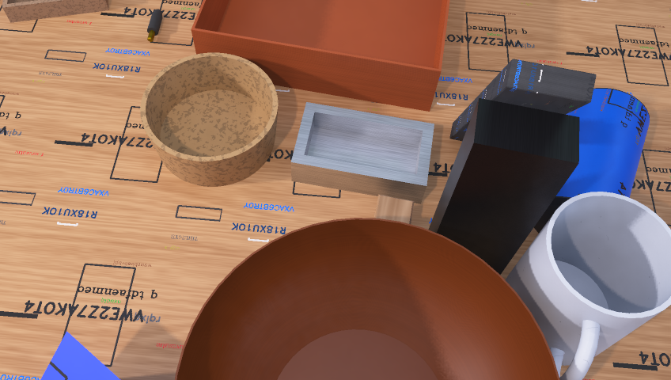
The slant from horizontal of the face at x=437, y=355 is 38°.
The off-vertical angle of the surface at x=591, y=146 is 72°.
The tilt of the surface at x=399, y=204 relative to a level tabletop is 0°.
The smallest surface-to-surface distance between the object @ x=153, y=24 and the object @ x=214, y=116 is 7.2 centimetres.
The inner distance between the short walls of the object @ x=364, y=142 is 9.1 centimetres.
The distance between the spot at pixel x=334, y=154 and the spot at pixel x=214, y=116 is 11.1 centimetres.
